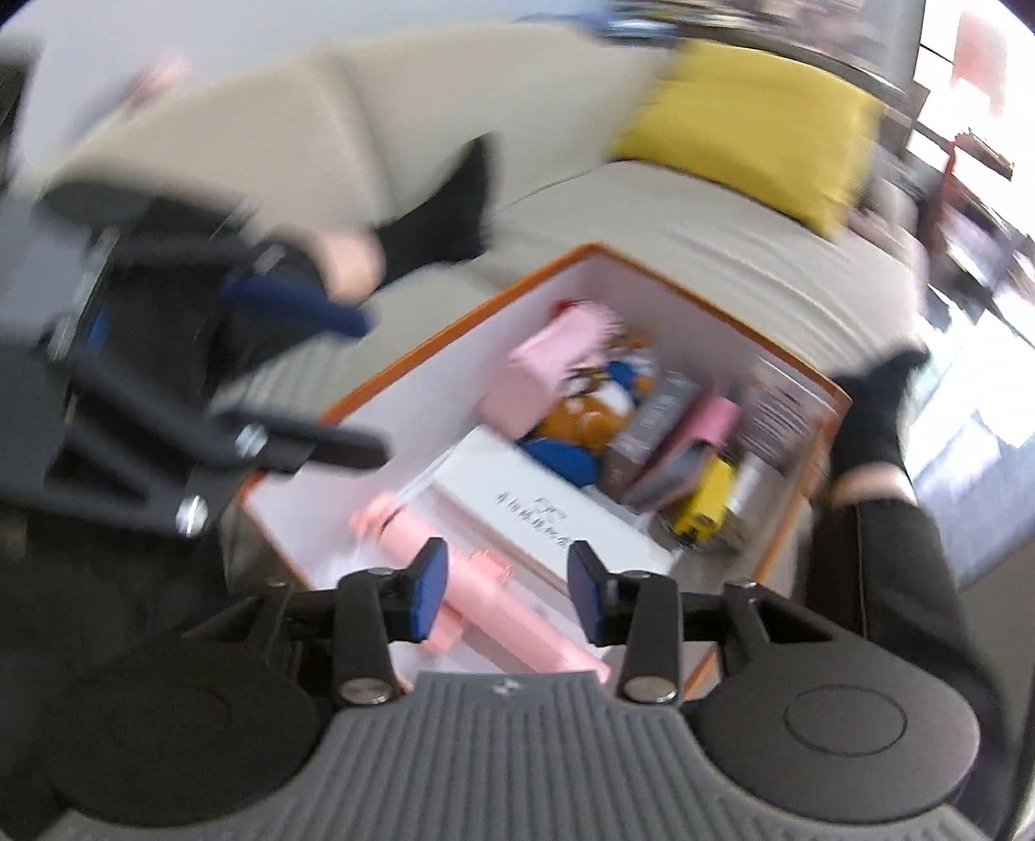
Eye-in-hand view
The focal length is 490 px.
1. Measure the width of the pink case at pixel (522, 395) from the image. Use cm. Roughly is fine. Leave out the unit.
3
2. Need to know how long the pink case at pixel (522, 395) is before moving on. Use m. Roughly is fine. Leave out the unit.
0.12
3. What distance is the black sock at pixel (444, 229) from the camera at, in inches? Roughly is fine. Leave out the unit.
22
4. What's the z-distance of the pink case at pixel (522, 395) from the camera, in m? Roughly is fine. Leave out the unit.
0.32
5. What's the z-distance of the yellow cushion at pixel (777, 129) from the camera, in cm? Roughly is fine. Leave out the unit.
65
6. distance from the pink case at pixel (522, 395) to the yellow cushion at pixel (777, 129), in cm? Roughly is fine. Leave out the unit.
79
